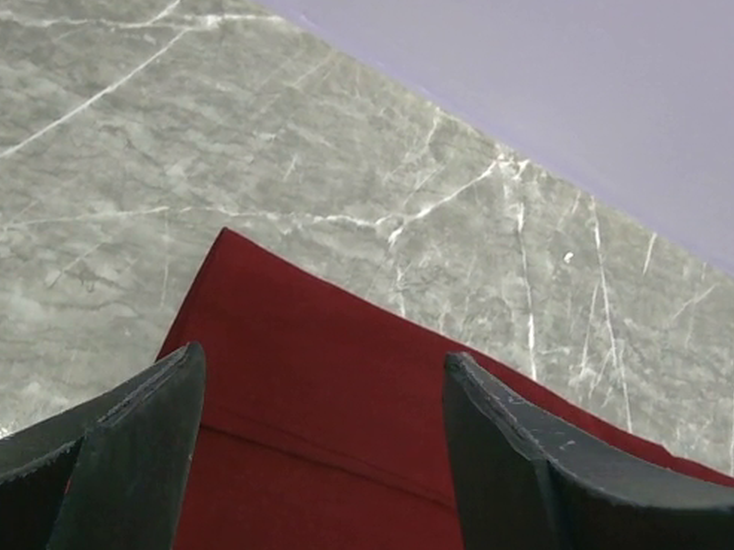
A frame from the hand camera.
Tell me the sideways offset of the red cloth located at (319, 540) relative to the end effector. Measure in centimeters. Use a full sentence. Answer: Seen from the wrist camera, the red cloth located at (319, 540) is offset from the fingertips by 0.9 cm left.
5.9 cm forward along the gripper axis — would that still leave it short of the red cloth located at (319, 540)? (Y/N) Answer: N
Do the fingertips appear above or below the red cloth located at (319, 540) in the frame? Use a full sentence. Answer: In the frame, the fingertips are above the red cloth located at (319, 540).
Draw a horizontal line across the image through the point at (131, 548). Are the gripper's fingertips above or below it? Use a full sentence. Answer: In the image, the gripper's fingertips are above the point at (131, 548).
